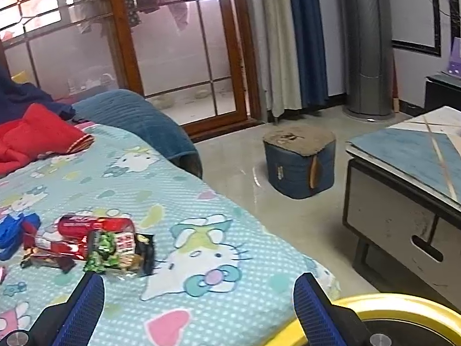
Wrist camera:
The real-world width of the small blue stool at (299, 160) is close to 0.317 meters.
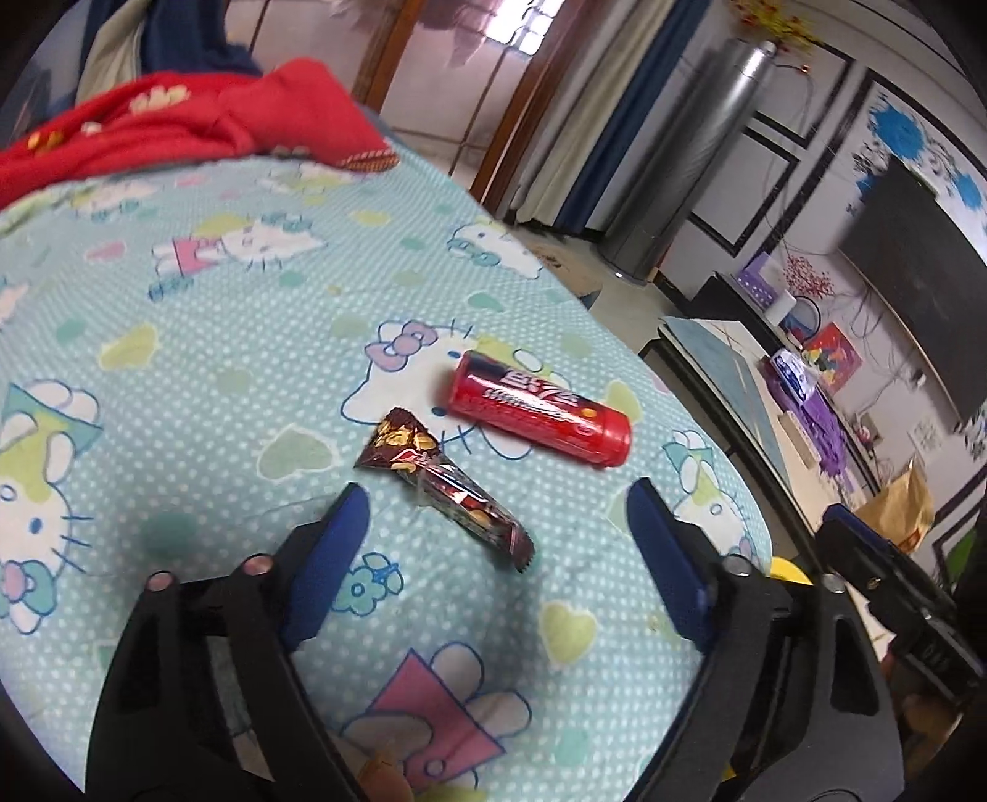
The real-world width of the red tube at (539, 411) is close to 0.030 meters.
